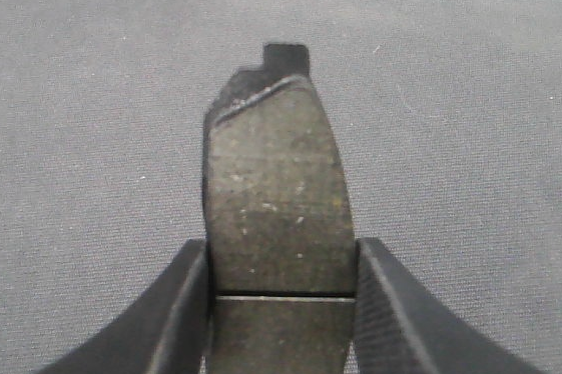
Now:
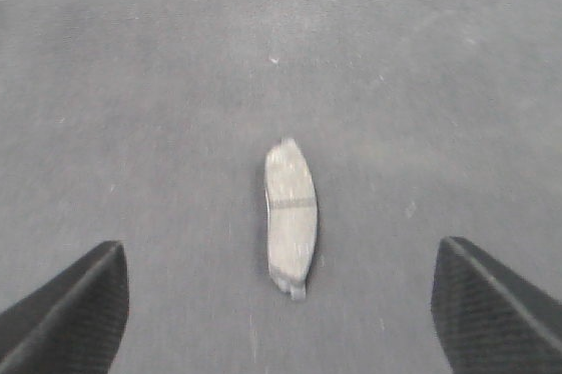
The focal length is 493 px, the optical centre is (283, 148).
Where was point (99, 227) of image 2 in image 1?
[113, 62]
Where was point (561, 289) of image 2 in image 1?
[497, 96]
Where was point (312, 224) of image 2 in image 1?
hidden
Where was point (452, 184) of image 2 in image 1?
[409, 32]
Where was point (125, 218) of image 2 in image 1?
[136, 57]
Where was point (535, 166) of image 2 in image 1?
[477, 19]
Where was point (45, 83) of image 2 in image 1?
out of view
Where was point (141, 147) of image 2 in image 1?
[150, 11]
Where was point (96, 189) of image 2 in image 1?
[111, 38]
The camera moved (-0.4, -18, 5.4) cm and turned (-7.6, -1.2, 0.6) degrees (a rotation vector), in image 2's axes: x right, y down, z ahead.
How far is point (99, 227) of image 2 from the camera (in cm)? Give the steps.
In image 1: (113, 62)
Lens distortion: small
With the camera's turn undone = (113, 62) rotated by (7.6, 1.2, -0.6) degrees = (118, -5)
Parallax in y = -5 - 227 = -232 px
Pixels from centre = -5 - 148 = -153 px
Depth = (focal length * move down - pixels from centre * move ahead) / parallax = (493 * (-18) - (-153) * 5.4) / (-232) = (-8874 - (-826.2)) / (-232) = -8047.8 / (-232) = 34.7 cm
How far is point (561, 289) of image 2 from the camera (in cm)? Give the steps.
In image 1: (497, 96)
Lens distortion: small
With the camera's turn undone = (497, 96) rotated by (7.6, 1.2, -0.6) degrees = (514, 25)
Parallax in y = 25 - 289 = -264 px
Pixels from centre = 25 - 148 = -123 px
Depth = (focal length * move down - pixels from centre * move ahead) / parallax = (493 * (-18) - (-123) * 5.4) / (-264) = (-8874 - (-664.2)) / (-264) = -8209.8 / (-264) = 31.1 cm
